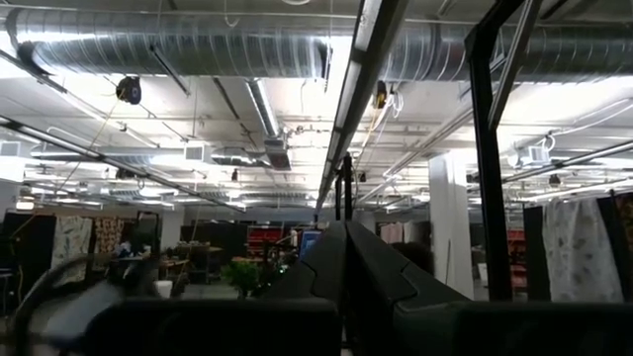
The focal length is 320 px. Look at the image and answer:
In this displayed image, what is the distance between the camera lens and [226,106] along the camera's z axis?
3984 millimetres

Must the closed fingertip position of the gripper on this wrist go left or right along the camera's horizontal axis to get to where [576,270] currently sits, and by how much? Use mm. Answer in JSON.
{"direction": "right", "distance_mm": 2039}

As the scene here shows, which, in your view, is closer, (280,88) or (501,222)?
(501,222)

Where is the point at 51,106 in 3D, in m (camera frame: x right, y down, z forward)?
(-3.186, -0.889, 3.781)

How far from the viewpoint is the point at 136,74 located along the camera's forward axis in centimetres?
242.5

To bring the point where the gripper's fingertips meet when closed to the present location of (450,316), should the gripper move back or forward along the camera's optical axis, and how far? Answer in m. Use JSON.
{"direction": "back", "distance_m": 0.070}

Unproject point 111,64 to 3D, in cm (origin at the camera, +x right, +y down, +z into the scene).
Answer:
(-153.5, -85.9, 234.6)

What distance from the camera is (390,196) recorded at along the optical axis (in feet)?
18.62

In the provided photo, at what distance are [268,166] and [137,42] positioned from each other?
3286 millimetres

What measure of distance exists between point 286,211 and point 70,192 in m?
3.39

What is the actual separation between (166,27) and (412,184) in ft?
14.95

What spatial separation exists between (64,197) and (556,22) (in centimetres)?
643.0

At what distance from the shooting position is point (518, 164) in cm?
471.5

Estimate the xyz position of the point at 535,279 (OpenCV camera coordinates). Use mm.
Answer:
(2126, 967, 3101)

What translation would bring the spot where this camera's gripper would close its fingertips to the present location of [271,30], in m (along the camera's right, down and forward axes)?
(-0.325, -1.028, 2.027)

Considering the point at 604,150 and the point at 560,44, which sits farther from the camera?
the point at 604,150

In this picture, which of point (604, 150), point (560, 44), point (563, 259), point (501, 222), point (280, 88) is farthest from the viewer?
point (604, 150)

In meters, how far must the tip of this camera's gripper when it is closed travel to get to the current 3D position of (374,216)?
5.67

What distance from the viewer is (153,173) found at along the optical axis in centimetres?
526.8

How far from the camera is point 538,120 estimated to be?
155.63 inches

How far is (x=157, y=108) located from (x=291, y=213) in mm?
2647

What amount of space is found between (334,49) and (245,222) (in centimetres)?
383.8

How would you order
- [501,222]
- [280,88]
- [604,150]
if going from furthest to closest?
[604,150]
[280,88]
[501,222]

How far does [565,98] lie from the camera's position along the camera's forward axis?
11.261 feet

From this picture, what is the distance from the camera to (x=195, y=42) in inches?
85.03

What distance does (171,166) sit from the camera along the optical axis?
5339 mm
